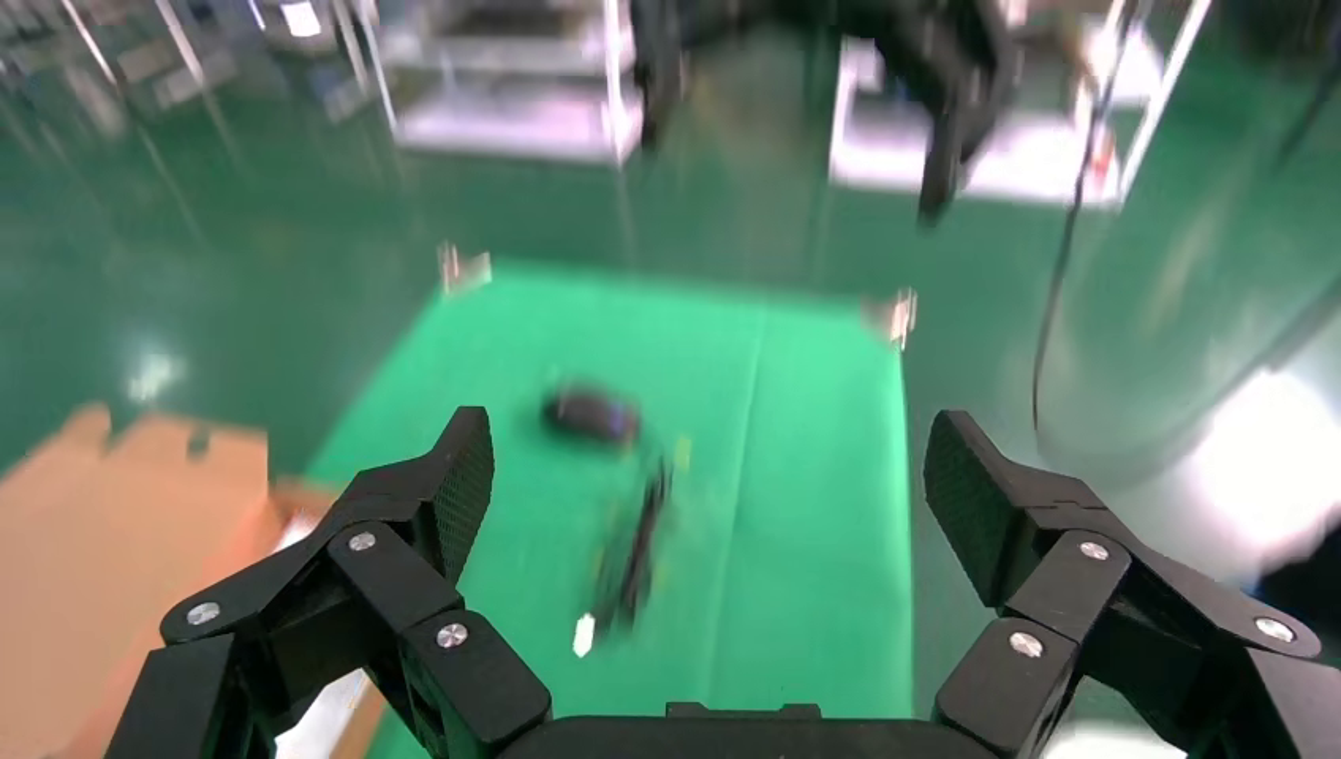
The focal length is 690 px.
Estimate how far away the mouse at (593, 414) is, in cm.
64.1
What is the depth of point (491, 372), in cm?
67.2
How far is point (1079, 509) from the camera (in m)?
0.118
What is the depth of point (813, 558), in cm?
53.8
